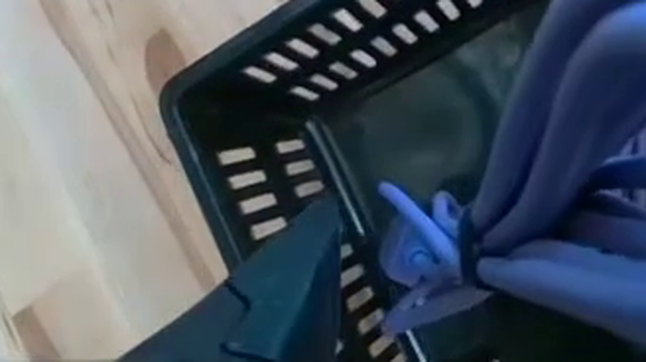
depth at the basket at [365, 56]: 17.7cm
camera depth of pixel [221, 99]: 16.7cm
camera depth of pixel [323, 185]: 19.6cm
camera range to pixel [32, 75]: 25.0cm
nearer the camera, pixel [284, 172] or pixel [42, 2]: pixel [284, 172]
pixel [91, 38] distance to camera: 23.8cm
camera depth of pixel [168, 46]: 22.5cm
